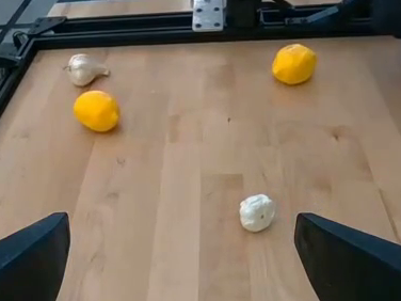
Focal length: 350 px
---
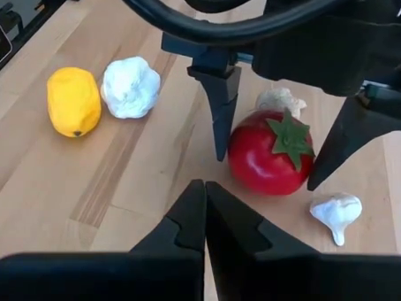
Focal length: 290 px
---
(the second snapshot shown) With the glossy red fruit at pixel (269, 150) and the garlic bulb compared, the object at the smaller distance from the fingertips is the glossy red fruit.
